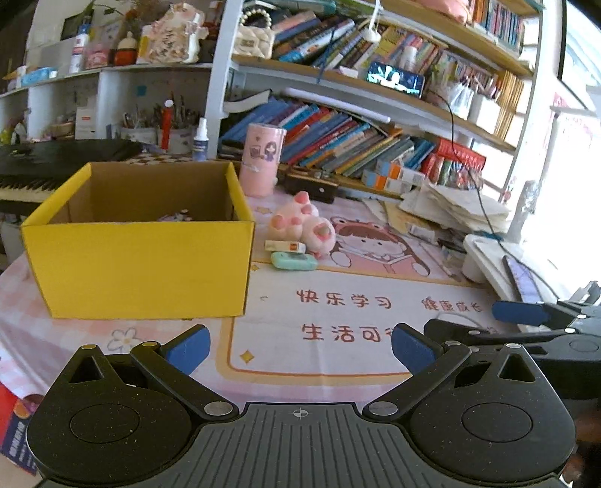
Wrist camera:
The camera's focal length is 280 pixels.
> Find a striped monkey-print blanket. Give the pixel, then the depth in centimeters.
I can't tell, because I don't see any striped monkey-print blanket.
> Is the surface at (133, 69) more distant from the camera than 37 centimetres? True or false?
True
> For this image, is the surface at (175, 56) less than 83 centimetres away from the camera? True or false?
True
